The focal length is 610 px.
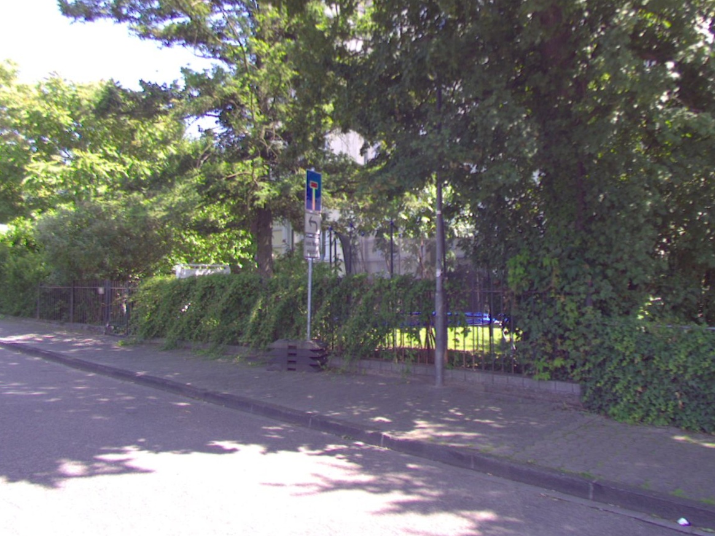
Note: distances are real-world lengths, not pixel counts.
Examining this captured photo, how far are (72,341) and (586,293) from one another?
10.9m

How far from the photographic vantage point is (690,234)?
7.23 metres

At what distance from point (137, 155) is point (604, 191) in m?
29.7

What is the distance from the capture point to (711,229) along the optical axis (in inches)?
272

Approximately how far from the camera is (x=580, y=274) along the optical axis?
269 inches

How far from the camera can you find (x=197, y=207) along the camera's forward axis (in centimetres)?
1304

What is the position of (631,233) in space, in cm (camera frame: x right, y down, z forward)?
(290, -36, 635)

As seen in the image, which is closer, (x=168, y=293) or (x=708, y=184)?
(x=708, y=184)

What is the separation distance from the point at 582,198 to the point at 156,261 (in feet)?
44.8

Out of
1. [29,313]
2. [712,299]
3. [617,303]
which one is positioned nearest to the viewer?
[617,303]

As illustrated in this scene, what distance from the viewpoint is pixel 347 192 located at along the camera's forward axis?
1424cm

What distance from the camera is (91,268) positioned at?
1593cm

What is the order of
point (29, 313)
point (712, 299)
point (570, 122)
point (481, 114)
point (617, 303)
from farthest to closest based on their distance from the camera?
1. point (29, 313)
2. point (712, 299)
3. point (617, 303)
4. point (570, 122)
5. point (481, 114)

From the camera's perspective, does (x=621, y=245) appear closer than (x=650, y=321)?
No

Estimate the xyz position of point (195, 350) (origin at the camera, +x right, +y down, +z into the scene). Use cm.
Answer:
(-297, 147, 1147)

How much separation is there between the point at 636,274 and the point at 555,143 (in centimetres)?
177

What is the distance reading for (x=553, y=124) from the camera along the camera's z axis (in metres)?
6.59

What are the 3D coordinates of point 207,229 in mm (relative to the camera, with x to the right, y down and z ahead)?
(-3900, -970, 16127)

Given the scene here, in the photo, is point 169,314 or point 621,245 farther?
point 169,314

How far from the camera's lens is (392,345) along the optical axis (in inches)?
349

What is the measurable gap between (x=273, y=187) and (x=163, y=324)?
3.54 meters

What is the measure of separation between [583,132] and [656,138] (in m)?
1.56

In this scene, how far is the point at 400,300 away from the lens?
8647 mm
